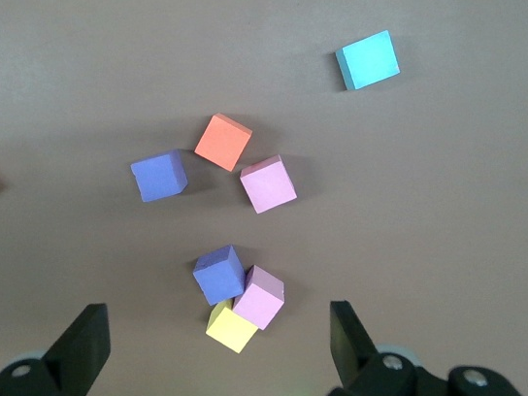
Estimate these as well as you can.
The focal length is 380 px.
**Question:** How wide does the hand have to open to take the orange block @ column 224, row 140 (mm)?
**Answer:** Around 58 millimetres.

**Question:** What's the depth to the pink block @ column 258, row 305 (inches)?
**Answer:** Around 22.6 inches.

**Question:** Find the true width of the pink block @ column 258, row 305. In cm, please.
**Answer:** Around 5.9 centimetres.

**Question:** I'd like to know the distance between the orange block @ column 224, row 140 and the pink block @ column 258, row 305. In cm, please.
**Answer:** Around 25.9 centimetres.

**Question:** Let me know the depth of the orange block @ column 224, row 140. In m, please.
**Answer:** Around 0.520 metres.

